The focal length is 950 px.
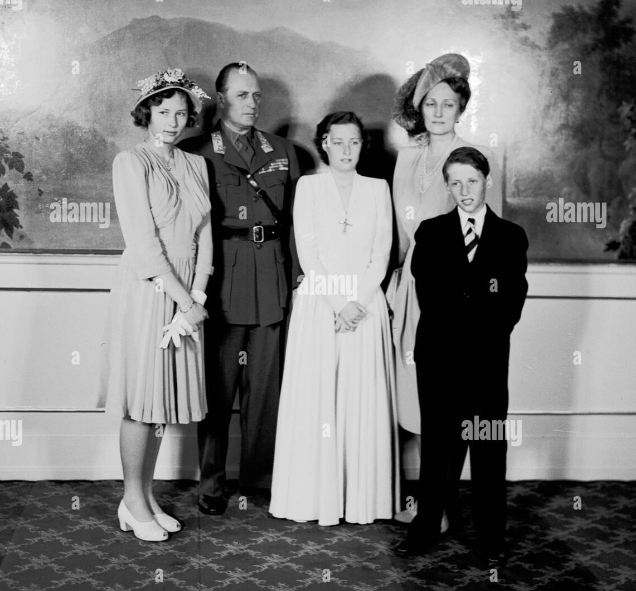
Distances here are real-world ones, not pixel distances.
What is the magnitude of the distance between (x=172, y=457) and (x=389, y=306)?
1.56 metres

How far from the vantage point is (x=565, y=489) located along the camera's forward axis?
533 cm

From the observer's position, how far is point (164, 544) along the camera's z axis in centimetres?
433

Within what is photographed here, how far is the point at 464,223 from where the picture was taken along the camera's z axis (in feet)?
13.8

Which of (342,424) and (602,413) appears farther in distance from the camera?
(602,413)

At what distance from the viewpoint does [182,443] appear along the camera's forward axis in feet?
17.8

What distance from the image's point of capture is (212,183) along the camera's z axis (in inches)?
189

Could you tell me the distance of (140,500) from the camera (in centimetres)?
445

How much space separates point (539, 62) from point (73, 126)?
2.67m

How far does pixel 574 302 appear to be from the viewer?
5540mm

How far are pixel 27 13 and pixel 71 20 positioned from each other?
0.25 metres

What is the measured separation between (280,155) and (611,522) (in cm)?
253

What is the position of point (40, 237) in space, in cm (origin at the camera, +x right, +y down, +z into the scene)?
(-156, -33, 535)

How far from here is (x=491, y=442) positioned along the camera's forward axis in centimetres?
405

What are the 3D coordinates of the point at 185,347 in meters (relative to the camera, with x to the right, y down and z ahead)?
(-0.61, 0.24, 4.41)

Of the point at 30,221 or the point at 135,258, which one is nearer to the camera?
the point at 135,258

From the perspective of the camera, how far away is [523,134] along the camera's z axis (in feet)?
18.0

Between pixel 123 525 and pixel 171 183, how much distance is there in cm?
163

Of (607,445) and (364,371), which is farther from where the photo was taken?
(607,445)

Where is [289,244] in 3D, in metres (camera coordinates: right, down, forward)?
(-0.15, -0.27, 5.01)

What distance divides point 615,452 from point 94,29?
3.85 m
